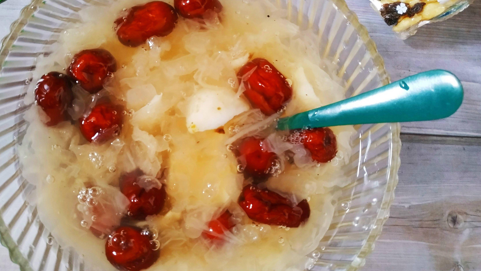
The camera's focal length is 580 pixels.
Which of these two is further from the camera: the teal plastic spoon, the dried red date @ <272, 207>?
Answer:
the dried red date
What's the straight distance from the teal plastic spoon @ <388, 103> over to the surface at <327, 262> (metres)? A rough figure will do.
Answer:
~0.10 meters
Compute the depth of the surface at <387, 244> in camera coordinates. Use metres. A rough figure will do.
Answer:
~0.33 meters
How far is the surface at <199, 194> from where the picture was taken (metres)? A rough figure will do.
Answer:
~0.29 meters
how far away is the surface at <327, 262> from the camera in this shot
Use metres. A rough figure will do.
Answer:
~0.29 meters
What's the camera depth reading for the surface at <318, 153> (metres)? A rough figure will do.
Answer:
~0.29 meters
